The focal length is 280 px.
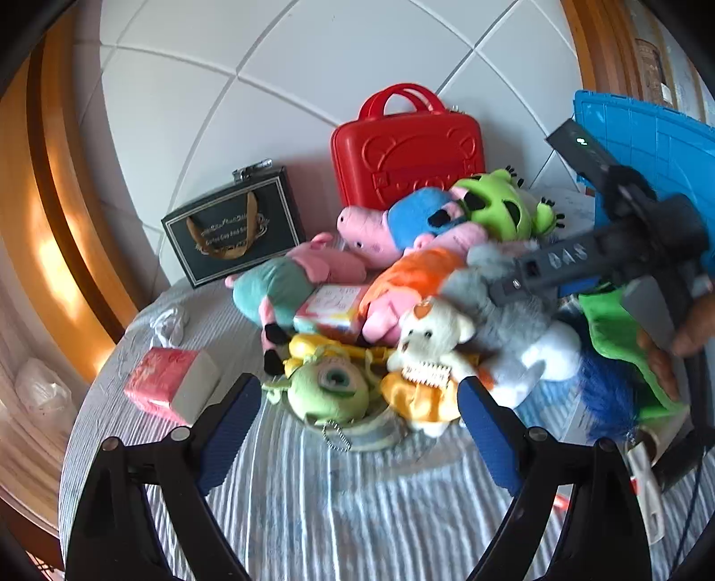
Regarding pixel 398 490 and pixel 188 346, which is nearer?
pixel 398 490

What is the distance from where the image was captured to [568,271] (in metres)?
0.117

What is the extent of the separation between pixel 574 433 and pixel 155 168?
0.852 meters

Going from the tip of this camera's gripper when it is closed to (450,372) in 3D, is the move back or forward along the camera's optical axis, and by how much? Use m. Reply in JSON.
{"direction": "forward", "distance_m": 0.059}

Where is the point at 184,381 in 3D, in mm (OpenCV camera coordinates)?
(-191, 87, 253)

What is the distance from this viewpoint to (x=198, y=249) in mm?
498

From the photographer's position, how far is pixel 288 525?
0.534 feet

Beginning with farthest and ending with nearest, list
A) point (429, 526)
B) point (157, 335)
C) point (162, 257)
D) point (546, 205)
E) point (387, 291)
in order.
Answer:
point (162, 257)
point (157, 335)
point (546, 205)
point (387, 291)
point (429, 526)

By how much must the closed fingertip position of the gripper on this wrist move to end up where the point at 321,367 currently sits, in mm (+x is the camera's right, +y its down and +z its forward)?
(-29, 18, 87)

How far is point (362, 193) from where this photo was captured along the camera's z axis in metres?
0.460

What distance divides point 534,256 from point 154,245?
0.783m

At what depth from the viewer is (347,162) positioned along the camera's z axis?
43.5 centimetres

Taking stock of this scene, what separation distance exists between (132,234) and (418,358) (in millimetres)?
763

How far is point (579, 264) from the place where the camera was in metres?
0.111

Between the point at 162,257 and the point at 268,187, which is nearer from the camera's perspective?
the point at 268,187

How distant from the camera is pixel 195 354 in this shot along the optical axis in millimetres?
281

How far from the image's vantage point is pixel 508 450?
2.61 inches

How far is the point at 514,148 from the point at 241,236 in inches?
30.31

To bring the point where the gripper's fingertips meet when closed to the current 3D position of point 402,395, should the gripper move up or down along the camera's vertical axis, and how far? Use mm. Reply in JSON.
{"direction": "down", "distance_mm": 37}

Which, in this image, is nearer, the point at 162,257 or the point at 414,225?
the point at 414,225

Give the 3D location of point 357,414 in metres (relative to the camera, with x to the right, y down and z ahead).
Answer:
(0.001, 0.086, 0.198)

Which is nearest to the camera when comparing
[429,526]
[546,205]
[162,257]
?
[429,526]

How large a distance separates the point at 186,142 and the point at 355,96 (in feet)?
1.328

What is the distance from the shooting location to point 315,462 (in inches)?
8.26

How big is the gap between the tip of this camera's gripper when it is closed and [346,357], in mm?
119

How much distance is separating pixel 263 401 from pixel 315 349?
8.7cm

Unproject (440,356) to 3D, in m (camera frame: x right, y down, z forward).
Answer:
(0.062, 0.040, 0.193)
